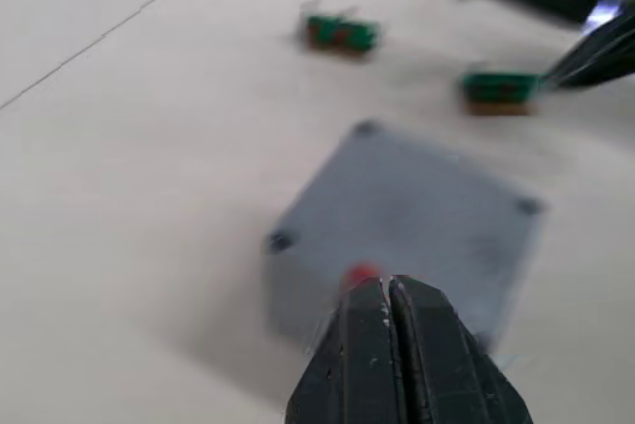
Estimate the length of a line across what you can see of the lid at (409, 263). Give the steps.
Real size ≈ 7.8 cm
Edge pixels: (284, 213), (507, 303)
Size in pixels = √((507 - 284)² + (303 - 213)²) = 240 px
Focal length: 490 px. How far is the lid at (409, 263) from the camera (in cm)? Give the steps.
Depth = focal length · real size / size in pixels = 490 · 7.8 / 240 = 15.9 cm
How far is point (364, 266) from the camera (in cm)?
15.4
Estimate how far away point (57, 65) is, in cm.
27.3
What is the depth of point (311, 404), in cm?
6.4
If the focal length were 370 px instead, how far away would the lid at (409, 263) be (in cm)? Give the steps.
Depth = focal length · real size / size in pixels = 370 · 7.8 / 240 = 12.0 cm
